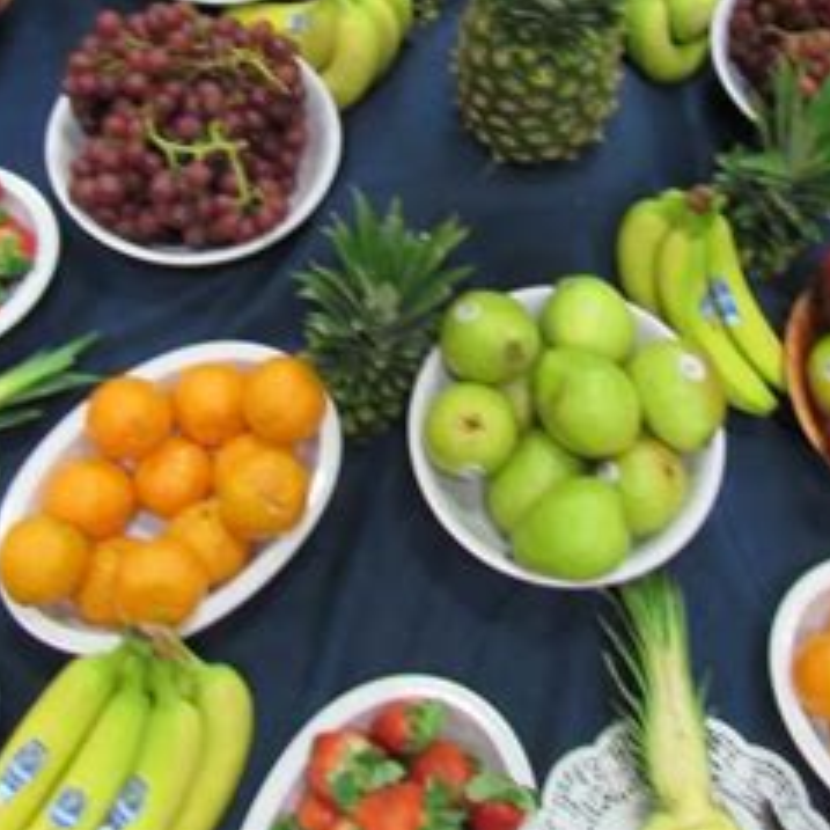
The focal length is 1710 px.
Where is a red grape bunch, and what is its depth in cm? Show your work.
Position in the image: (185, 126)
Edge pixels: (102, 12), (258, 234)
Apparent size = sqrt((258 - 102)**2 + (234 - 12)**2) = 271 px
Actual size ~ 21.5 cm
Distance = focal length * actual size / apparent size = 1710 * 21.5 / 271 = 135.7 cm
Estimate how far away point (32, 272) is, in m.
1.354
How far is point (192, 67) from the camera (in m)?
1.349
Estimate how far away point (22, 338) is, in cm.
134.9
